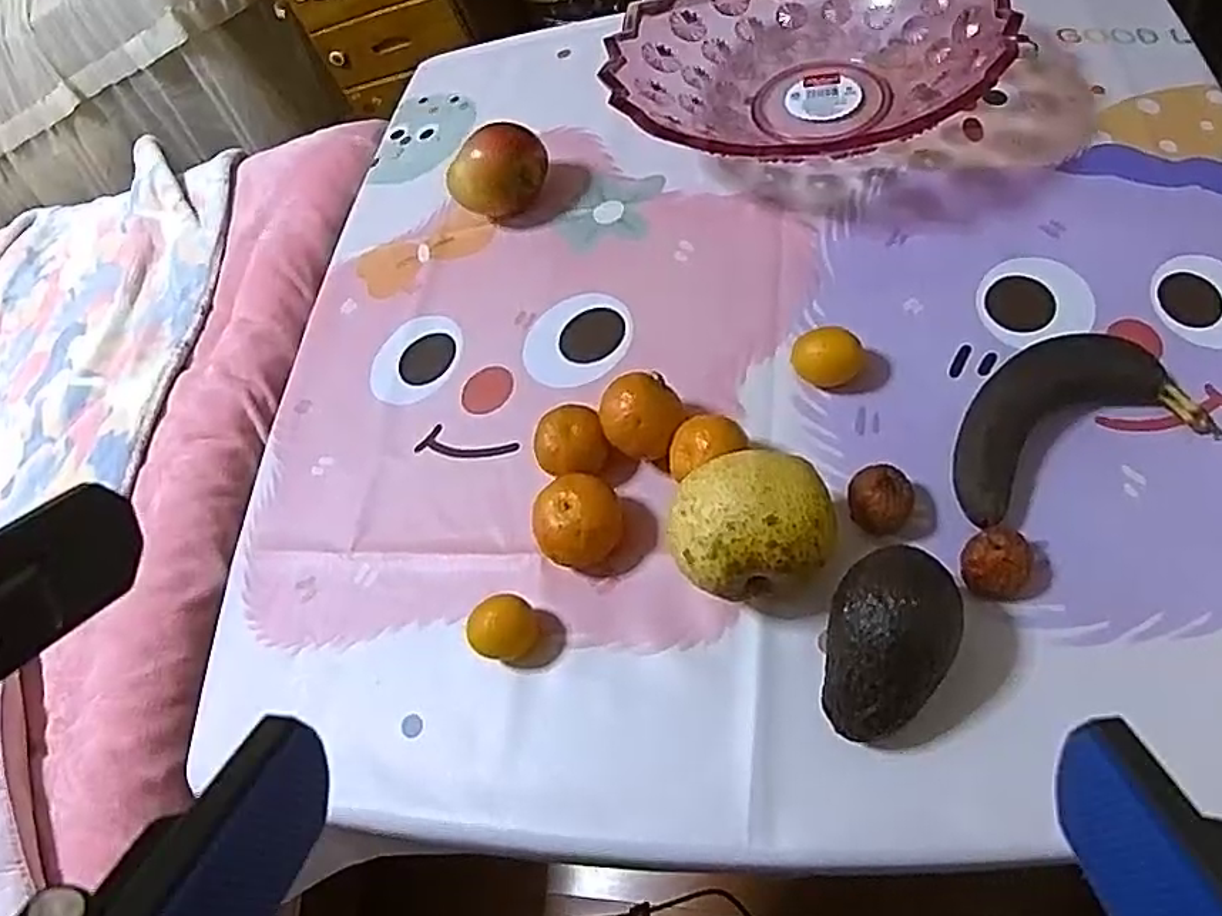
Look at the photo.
**If a bug swapped left and right in a detector, which object would it wrongly call the right one, the smaller orange seen at [566, 443] or the blackened banana?**
The smaller orange.

**Which direction, right or left, would the yellow pear-like fruit seen at [748, 520] need to go to end up on the other side of the blackened banana as seen by the camera?**
Right.

**For the red apple and the dark avocado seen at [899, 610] to be equally far from the camera by moving only the dark avocado, should the dark avocado go toward the camera or away from the camera?**
Away from the camera.

**If a vertical line swept across the image from right to left, which would it hit last: the red apple or the dark avocado?**
The red apple.

**Moving from the yellow pear-like fruit seen at [748, 520] to the red apple, does the horizontal pixel coordinate increase?**
No.

